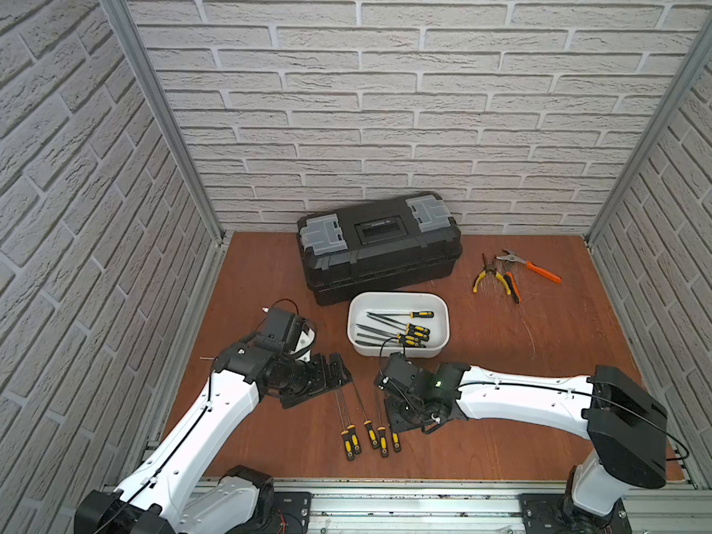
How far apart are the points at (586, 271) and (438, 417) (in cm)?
79.1
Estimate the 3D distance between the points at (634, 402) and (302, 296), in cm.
81.7
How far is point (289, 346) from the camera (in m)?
0.646
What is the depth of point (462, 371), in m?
0.592
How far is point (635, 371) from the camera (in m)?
0.954
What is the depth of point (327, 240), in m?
0.971
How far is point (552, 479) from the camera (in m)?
0.802
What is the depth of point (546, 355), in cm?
97.8
